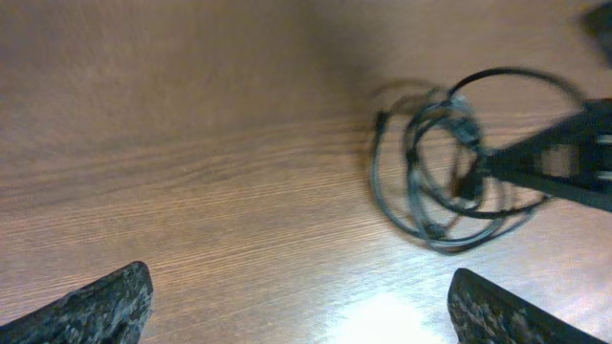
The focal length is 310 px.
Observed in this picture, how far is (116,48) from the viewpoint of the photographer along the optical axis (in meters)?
0.242

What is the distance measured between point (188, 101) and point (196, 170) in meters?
0.058

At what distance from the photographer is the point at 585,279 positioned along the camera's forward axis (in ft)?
1.362

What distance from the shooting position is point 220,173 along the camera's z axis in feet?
0.858

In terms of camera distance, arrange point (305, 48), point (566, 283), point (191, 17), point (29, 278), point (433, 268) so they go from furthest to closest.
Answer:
point (566, 283)
point (433, 268)
point (305, 48)
point (191, 17)
point (29, 278)

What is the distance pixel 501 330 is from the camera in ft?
0.241

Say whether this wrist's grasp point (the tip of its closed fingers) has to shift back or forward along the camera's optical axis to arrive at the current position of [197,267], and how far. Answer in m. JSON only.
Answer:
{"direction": "forward", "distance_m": 0.154}

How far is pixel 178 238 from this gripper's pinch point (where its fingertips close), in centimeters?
18.3

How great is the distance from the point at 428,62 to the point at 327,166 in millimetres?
177

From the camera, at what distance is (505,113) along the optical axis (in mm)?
387

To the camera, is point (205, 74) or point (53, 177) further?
point (205, 74)

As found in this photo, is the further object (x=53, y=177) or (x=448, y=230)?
(x=448, y=230)

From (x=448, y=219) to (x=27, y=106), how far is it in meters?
0.389

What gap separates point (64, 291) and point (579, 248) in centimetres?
57.7

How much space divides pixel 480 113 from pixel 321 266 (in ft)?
0.870

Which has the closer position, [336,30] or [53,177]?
[53,177]

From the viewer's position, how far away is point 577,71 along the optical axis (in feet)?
1.463

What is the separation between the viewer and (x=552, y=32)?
0.433 m

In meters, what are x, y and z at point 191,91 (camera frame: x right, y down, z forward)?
(-0.096, -0.068, 0.259)

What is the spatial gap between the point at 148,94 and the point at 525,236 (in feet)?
1.455

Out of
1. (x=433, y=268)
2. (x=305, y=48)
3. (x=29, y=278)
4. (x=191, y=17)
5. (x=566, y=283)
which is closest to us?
(x=29, y=278)

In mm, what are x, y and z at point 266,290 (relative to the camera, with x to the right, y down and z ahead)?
(-35, 102, 267)

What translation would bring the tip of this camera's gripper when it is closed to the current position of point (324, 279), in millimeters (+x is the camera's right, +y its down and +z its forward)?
(17, 65, 190)

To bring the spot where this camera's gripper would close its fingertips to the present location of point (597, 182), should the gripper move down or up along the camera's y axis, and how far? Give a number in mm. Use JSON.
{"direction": "up", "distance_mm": 28}

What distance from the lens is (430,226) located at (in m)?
0.332

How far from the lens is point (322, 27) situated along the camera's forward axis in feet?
1.009

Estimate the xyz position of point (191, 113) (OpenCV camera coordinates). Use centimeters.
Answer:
(-9.6, -4.9, 25.8)
